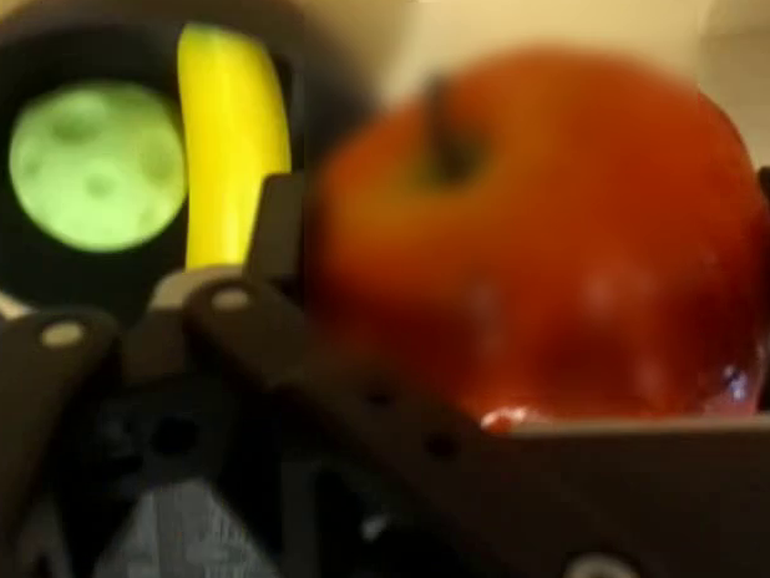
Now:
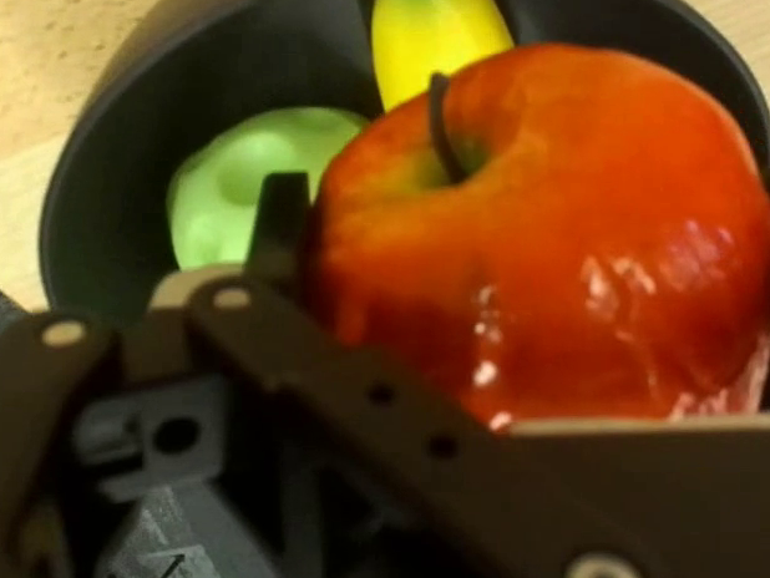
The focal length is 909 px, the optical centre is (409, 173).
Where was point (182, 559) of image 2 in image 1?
out of view
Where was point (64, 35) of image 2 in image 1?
out of view
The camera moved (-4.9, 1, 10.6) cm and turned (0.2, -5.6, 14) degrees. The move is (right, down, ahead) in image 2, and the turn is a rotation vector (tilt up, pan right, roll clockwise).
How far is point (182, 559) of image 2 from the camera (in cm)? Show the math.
Match in image 1: out of view, so can't triangulate
Depth ≈ 227.9 cm
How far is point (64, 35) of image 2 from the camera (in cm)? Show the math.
Match in image 1: out of view, so can't triangulate
Depth ≈ 23.1 cm
